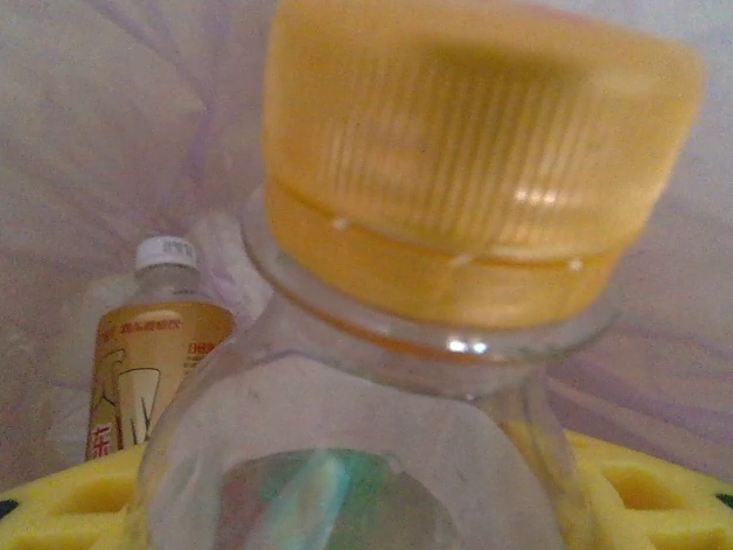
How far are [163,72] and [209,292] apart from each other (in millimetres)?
159

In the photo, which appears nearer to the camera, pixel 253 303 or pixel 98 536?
pixel 98 536

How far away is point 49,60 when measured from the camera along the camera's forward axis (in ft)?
0.335

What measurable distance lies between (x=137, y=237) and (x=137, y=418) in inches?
3.48

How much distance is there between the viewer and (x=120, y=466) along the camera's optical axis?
0.232ft

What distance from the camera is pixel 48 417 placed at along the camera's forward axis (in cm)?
22.9

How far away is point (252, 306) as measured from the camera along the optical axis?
26.5 centimetres

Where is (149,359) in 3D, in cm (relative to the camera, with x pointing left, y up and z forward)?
(9.3, -3.6, 19.3)

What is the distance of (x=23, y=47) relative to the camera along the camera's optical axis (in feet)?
0.320

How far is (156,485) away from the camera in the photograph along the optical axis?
0.066 m

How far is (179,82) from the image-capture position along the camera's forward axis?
0.401 feet

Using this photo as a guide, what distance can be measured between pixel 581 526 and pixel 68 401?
25.3cm

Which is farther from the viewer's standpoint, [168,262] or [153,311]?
[168,262]

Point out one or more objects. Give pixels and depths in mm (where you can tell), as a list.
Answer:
- orange cap (459, 158)
- brown-labelled bottle (155, 355): 194 mm

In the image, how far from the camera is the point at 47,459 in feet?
0.756

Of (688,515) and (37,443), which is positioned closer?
(688,515)

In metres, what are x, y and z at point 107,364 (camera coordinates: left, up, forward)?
(0.113, -0.039, 0.197)

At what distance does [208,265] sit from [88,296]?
2.42 inches
